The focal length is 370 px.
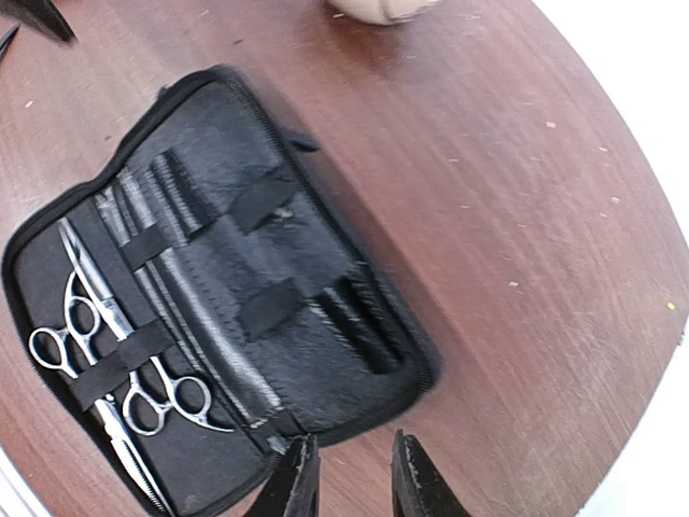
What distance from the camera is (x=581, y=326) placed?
0.28m

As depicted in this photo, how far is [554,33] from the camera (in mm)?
349

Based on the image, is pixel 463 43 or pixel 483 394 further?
pixel 463 43

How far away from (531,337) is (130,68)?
37.6 centimetres

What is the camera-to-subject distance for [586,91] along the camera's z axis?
34.1 centimetres

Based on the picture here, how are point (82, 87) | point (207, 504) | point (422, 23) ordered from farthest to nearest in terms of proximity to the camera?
point (422, 23) → point (82, 87) → point (207, 504)

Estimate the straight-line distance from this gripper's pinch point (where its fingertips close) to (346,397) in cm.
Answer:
10.3

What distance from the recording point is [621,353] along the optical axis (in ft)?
0.95

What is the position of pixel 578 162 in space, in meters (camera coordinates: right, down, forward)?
(0.231, -0.095, 0.311)

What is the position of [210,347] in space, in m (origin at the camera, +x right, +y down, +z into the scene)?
(-0.080, 0.052, 0.195)

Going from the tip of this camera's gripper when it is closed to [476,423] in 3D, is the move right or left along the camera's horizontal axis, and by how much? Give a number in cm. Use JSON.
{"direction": "right", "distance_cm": 9.1}

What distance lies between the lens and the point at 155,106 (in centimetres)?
18.2

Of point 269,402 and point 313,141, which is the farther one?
point 313,141

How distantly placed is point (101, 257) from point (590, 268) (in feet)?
1.28

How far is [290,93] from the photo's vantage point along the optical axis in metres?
0.24

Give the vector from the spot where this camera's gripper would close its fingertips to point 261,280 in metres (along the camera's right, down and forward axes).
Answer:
(-0.049, -0.042, 0.099)

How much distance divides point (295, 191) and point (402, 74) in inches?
6.45

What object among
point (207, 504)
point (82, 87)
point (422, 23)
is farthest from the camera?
point (422, 23)

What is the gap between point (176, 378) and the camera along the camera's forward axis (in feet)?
0.62

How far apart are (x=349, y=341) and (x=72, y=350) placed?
0.554ft

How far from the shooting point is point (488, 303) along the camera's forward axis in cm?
25.6

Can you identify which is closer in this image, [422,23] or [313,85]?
[313,85]

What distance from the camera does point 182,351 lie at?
0.19 meters

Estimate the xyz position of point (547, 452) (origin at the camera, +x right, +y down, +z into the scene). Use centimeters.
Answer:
(17.0, 16.9, 25.0)

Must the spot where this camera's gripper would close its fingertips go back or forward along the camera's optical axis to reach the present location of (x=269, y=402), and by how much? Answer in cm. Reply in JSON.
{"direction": "forward", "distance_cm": 10.6}

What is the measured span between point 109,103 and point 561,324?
39.8 cm

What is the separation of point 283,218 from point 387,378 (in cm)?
9.9
